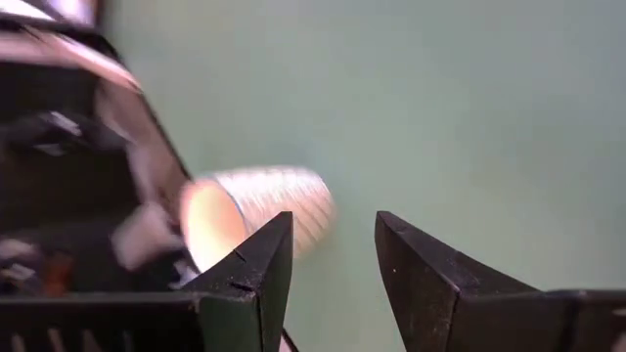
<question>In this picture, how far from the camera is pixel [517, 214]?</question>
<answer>197 mm from the camera.</answer>
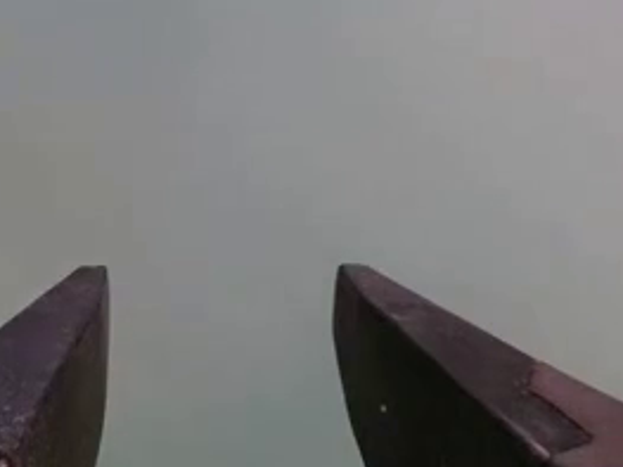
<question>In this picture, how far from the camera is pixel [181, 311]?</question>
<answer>252 mm from the camera.</answer>
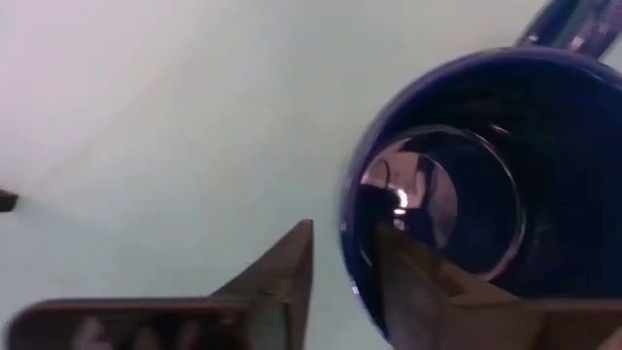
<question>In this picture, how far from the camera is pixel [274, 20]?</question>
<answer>180 mm from the camera.</answer>
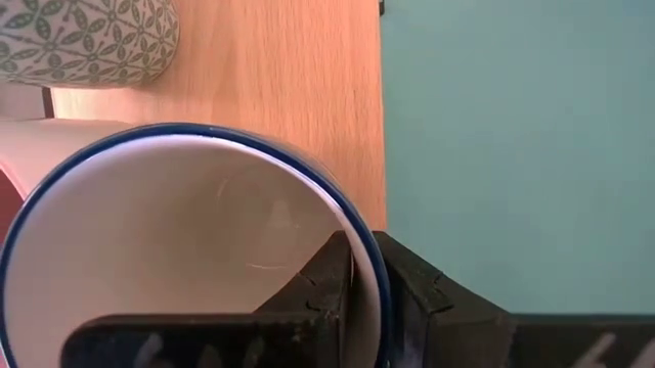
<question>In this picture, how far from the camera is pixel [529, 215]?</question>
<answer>293 mm from the camera.</answer>
